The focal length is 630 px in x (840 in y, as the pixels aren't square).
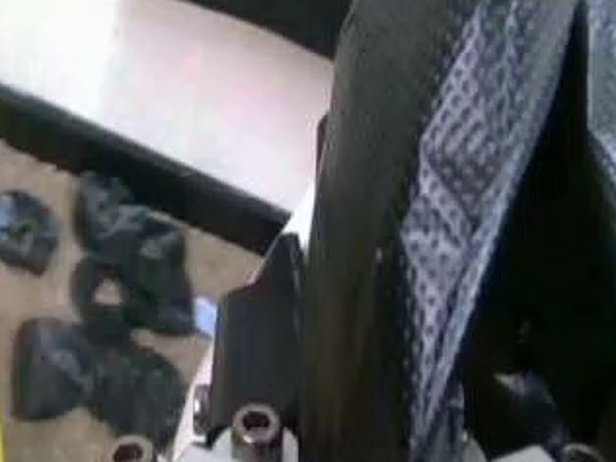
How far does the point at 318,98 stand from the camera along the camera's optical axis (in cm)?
50.5

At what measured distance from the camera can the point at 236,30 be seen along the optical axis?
1.523 feet

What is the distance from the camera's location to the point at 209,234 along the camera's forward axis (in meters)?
0.601

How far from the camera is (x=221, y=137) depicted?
1.751ft

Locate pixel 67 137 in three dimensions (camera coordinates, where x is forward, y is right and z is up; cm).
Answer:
(51.7, -20.2, 5.9)

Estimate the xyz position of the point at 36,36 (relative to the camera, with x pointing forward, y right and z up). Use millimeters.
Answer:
(457, -202, 108)

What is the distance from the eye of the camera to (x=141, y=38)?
466mm

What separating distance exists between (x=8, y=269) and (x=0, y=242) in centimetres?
1.9

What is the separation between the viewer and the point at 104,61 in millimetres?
478

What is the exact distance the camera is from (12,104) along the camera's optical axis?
1.615ft

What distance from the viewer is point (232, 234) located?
606 mm

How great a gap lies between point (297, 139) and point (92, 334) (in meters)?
0.207

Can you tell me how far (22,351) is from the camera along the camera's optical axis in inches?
18.00

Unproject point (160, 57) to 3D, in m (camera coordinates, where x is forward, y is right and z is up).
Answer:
(0.478, -0.112, 0.098)

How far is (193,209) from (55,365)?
0.563 feet
